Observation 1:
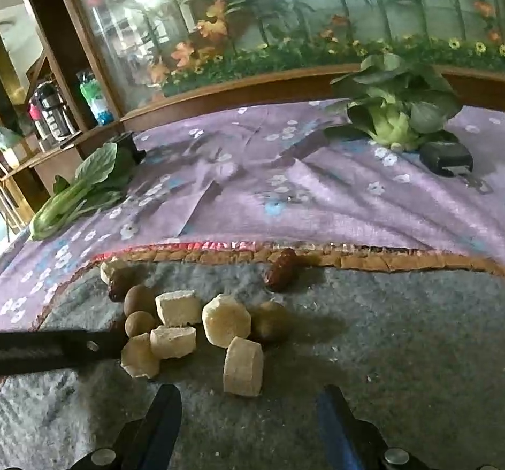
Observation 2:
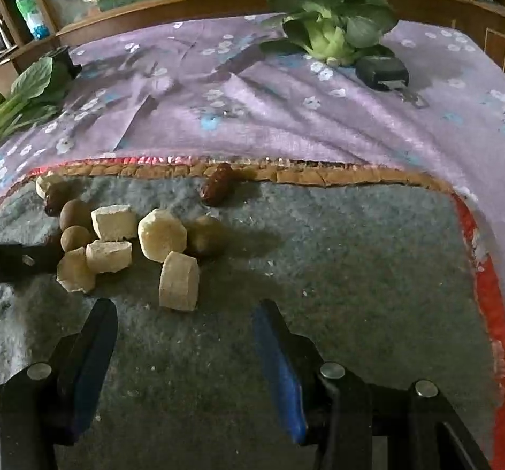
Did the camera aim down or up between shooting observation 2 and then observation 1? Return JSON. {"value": "up"}
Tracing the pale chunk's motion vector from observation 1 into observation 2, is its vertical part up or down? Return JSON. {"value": "up"}
